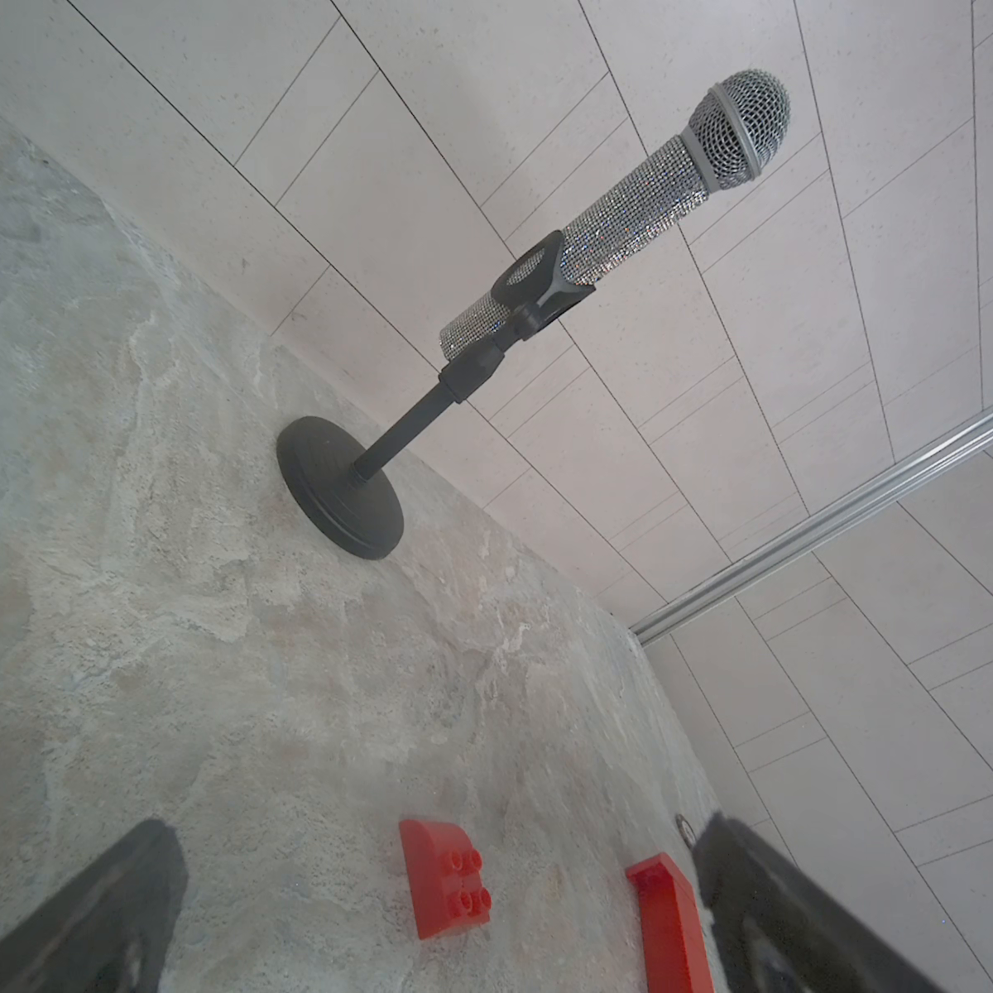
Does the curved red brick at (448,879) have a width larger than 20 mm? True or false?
true

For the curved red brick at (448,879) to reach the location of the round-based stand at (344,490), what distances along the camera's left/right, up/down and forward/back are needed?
69 mm to the left, 168 mm up and 123 mm forward

